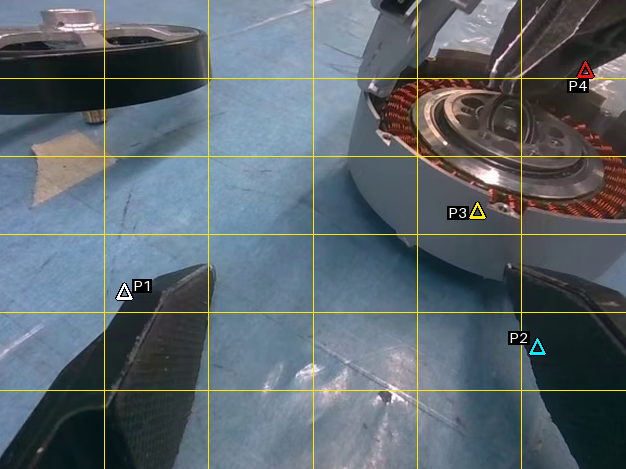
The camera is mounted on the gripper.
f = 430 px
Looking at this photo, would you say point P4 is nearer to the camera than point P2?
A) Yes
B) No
B
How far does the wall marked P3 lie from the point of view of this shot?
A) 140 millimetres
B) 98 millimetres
B
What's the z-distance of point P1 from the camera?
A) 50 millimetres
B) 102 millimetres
B
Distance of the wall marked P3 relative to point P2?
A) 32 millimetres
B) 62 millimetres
A
